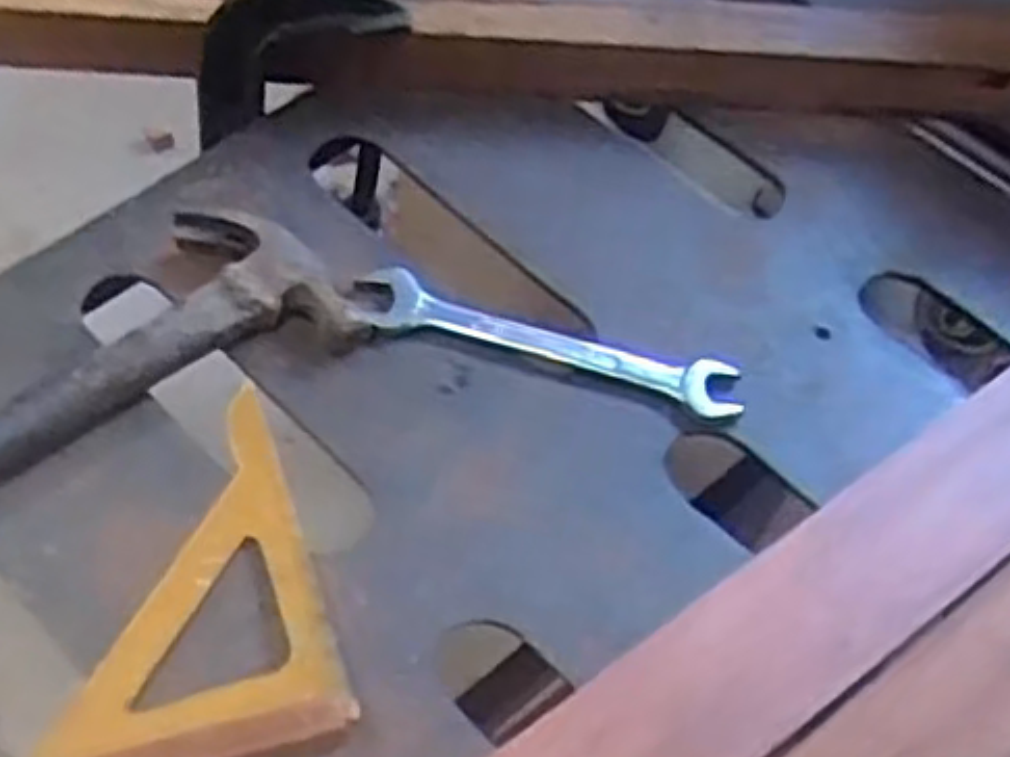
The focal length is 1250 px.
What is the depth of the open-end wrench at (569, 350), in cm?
59.6
